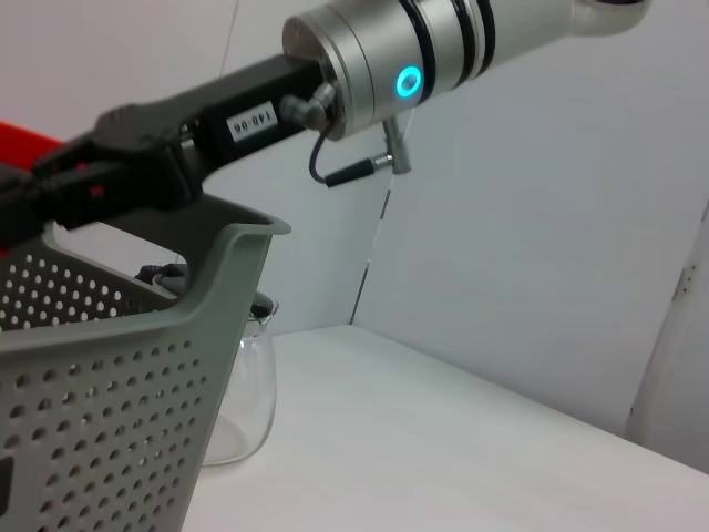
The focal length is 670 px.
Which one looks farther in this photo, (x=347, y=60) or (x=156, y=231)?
(x=156, y=231)

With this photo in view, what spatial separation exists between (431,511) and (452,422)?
0.701 feet

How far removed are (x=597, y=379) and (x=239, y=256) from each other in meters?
0.709

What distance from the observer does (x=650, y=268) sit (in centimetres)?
85.3

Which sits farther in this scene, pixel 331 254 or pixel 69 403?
pixel 331 254

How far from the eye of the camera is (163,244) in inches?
15.24

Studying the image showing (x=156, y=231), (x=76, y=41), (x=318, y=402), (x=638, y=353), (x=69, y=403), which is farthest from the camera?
(x=638, y=353)

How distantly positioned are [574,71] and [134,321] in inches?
31.04

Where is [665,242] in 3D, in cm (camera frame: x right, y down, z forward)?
(39.4, -3.5, 84.5)

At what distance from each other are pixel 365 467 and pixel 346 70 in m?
0.361

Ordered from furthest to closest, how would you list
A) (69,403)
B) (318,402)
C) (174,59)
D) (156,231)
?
(318,402)
(174,59)
(156,231)
(69,403)

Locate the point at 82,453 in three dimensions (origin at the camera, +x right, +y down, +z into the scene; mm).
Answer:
(-95, 66, 246)

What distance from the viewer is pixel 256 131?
290mm

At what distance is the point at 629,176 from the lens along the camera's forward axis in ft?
2.816

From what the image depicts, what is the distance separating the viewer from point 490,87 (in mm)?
925

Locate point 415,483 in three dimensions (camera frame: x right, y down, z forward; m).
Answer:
(0.056, 0.174, 0.551)

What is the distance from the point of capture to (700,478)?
2.545 feet

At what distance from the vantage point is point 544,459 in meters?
0.691

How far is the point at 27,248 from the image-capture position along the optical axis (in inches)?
16.82

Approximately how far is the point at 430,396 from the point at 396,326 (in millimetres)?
216

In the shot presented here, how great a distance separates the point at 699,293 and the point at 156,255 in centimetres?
64.2

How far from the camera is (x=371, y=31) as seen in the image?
0.294 metres

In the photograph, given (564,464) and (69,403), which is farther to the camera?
(564,464)
